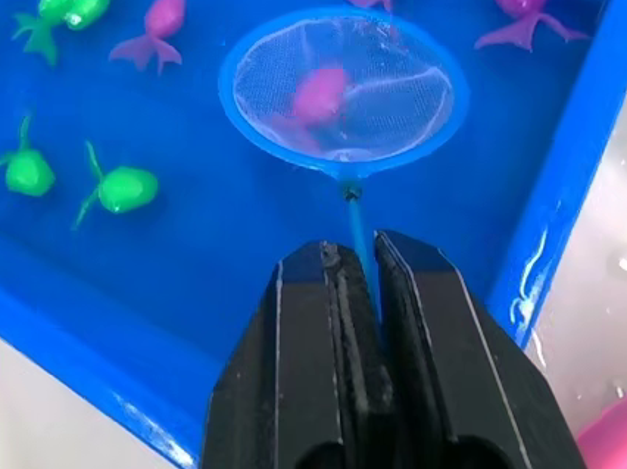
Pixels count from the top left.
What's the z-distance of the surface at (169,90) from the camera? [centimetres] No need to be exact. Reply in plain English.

In this image, the depth of the surface at (169,90) is roughly 23 cm.

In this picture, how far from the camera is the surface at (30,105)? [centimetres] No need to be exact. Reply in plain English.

Relative to the camera, the surface at (30,105) sits at a depth of 25 cm.

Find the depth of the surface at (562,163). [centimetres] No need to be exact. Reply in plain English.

From where the picture was taken, the surface at (562,163) is about 13 cm away.

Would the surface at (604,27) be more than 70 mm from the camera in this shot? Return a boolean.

true

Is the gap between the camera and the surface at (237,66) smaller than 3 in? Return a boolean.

false

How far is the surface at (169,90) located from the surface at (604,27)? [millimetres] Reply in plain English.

From the surface at (169,90) to the surface at (604,27) it is 161 mm.

